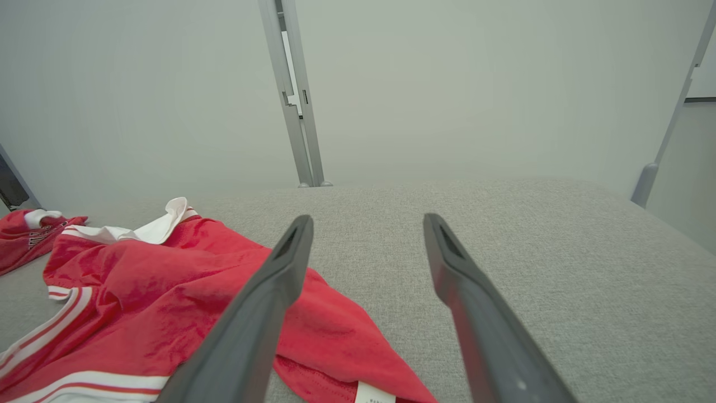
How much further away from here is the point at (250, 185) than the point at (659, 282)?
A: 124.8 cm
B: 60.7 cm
B: 60.7 cm
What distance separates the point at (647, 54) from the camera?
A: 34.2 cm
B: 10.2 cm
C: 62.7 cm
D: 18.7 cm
C: 62.7 cm
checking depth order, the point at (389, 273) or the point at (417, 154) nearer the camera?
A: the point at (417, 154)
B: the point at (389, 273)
B: the point at (389, 273)
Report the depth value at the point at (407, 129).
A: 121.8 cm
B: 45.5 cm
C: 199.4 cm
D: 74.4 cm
D: 74.4 cm
